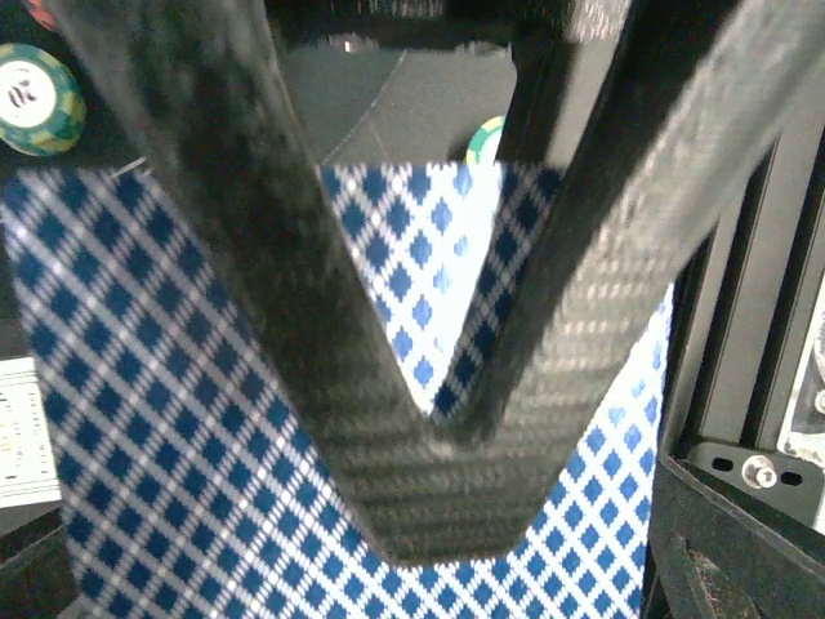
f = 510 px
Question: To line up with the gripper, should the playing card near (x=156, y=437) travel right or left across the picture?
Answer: right

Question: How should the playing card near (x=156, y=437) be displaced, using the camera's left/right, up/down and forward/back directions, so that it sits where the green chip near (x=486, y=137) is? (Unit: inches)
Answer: 2.2 in to the right, 3.4 in up, 6.5 in forward

